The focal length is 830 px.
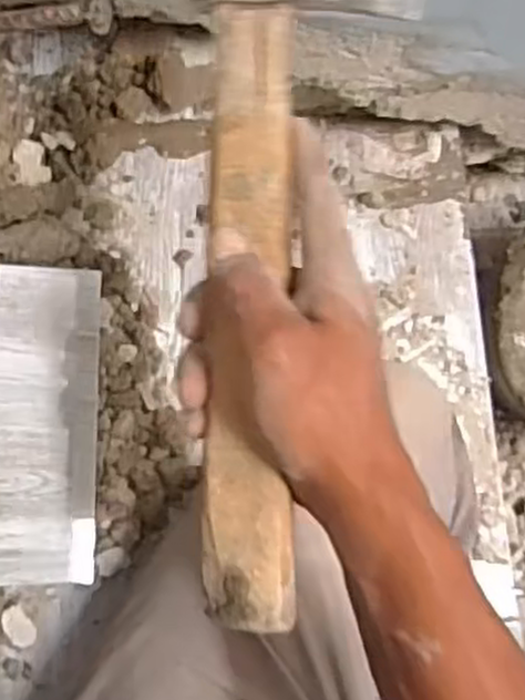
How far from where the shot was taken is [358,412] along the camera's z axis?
31.2cm

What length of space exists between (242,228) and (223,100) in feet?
0.19

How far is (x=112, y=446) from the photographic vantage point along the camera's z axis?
0.53 metres

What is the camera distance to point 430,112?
734 mm

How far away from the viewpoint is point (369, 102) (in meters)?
0.70

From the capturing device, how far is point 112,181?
0.56 meters

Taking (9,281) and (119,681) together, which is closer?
(119,681)

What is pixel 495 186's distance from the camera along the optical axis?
102.7 cm

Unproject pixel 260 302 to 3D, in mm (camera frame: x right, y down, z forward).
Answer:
(-1, -18, 311)

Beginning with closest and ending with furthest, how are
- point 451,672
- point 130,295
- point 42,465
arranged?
point 451,672 < point 42,465 < point 130,295

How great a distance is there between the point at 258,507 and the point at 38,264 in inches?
10.37

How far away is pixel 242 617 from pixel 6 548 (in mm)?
209

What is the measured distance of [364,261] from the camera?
2.588 feet

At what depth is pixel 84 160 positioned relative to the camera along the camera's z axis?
548 millimetres

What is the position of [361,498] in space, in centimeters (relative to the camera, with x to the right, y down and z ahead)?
(3.6, 5.4, 31.0)

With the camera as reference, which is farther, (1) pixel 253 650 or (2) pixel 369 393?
(1) pixel 253 650

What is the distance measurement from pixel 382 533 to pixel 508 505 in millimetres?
678

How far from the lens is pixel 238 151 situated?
0.35m

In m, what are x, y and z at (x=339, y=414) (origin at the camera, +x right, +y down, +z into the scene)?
(0.028, 0.023, 0.307)

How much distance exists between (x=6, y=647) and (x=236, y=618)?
0.25m

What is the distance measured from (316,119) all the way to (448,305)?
0.709 feet

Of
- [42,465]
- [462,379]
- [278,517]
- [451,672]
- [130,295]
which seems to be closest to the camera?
[451,672]

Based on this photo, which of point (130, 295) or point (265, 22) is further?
point (130, 295)
